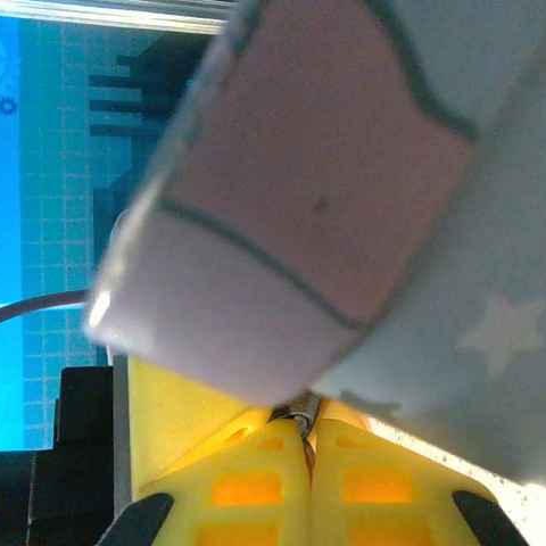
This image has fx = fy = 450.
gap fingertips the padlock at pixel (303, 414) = 0.6 centimetres
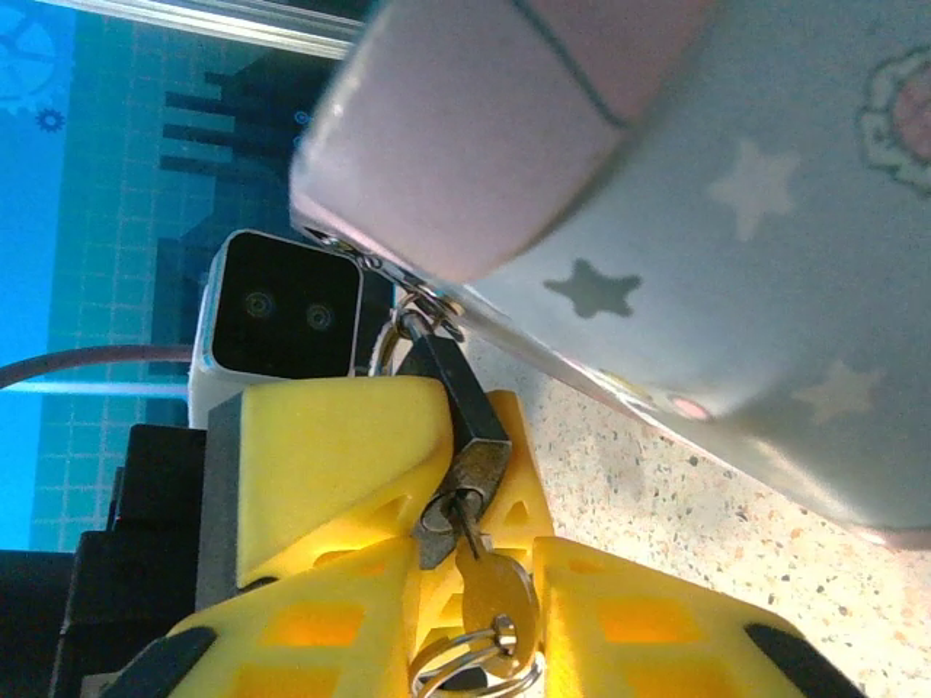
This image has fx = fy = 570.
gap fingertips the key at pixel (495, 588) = 0.6 centimetres
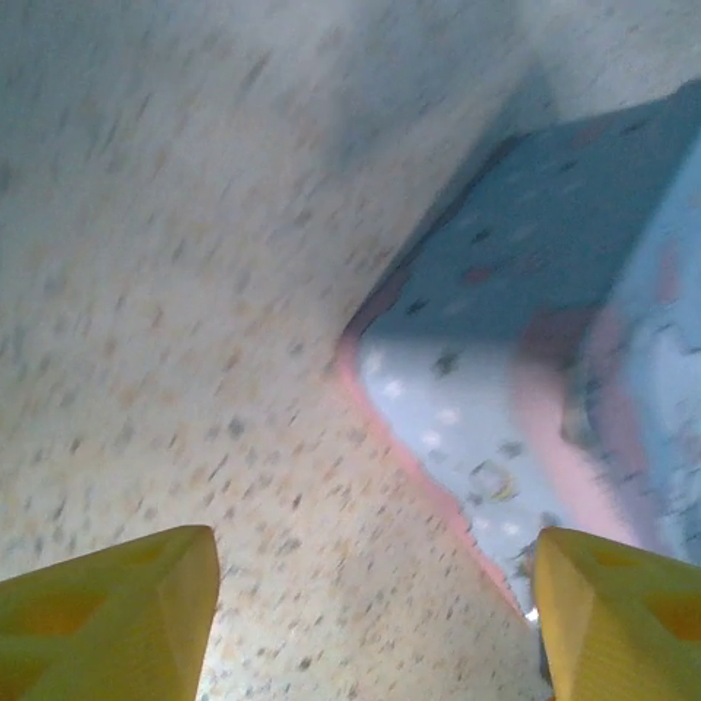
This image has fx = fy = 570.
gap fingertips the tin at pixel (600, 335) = 6.2 centimetres
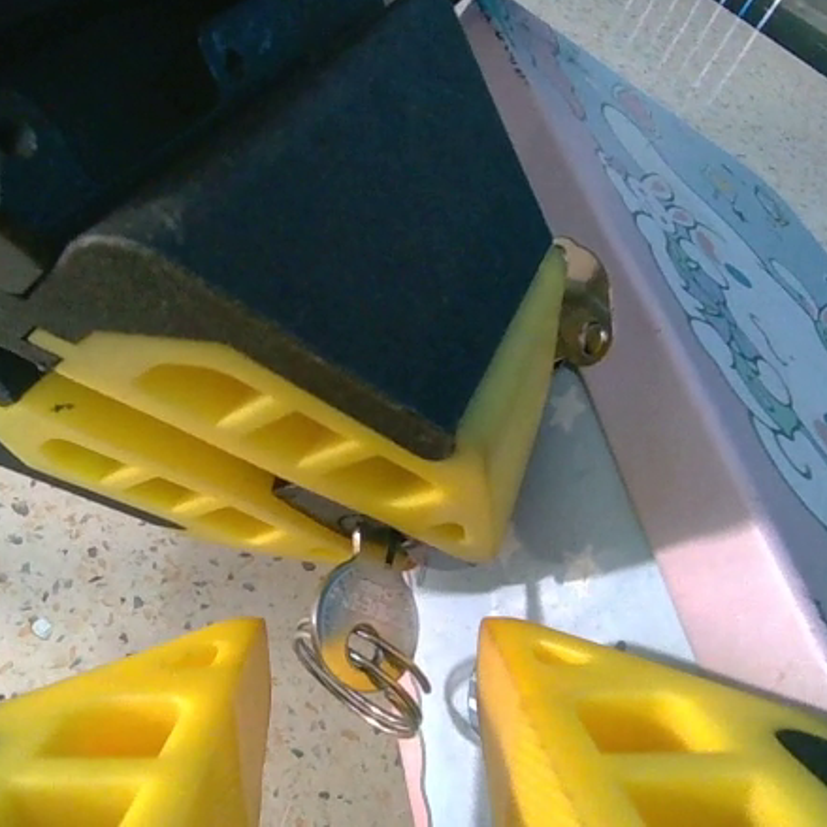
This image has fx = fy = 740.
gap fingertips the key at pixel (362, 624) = 0.8 centimetres
